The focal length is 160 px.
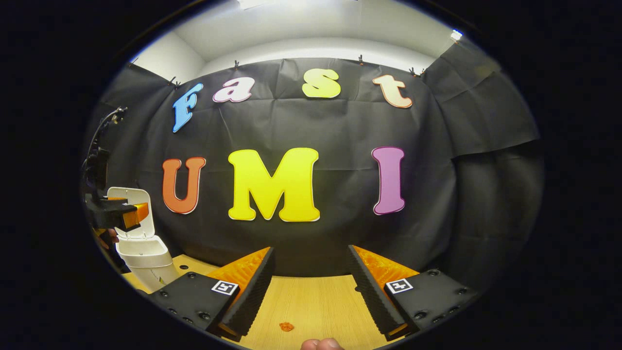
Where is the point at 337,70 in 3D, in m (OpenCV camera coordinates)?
(0.151, -0.713, 0.684)

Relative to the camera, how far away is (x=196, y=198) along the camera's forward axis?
0.520 m

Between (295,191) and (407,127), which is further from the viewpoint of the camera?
(407,127)

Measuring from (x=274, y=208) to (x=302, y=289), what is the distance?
414 mm

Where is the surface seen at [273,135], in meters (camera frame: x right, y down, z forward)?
(-0.152, -0.198, 0.580)

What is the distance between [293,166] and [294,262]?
1.443 feet

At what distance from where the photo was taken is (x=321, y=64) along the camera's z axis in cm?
68.1

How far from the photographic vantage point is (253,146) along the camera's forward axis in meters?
0.568

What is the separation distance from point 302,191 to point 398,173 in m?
0.386

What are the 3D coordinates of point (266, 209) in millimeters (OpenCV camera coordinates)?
(-163, 121, 535)

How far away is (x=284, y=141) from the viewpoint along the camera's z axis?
0.574 metres

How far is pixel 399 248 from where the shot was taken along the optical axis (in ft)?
1.864

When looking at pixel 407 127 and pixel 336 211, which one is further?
pixel 407 127

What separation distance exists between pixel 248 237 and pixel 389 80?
3.995ft

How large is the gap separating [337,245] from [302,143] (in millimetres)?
468

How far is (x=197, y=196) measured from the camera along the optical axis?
52.2cm

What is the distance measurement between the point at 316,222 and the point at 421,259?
64.2 centimetres

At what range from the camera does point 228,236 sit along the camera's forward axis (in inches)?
20.87

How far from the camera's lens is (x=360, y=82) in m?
0.679

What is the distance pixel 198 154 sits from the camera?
542mm
